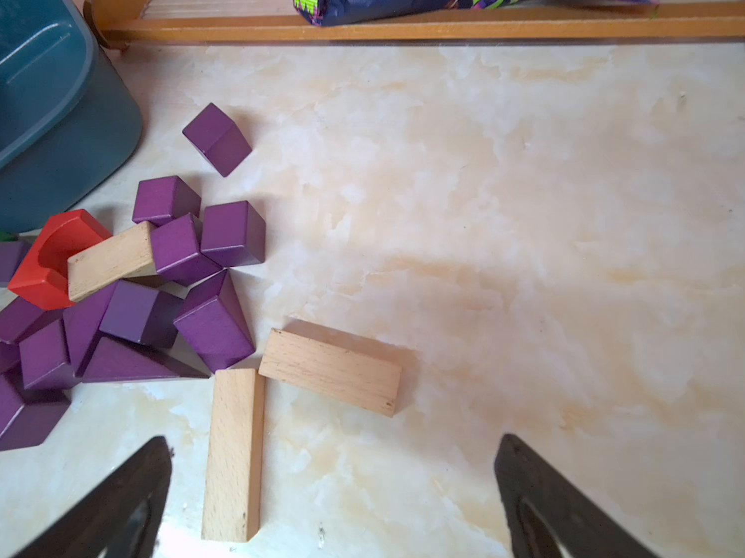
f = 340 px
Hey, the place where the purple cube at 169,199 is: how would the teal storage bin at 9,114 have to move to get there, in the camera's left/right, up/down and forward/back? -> 20.8 centimeters to the right; 9.7 centimeters down; 10.8 centimeters back.
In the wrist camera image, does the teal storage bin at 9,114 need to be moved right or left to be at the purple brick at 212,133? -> Right.
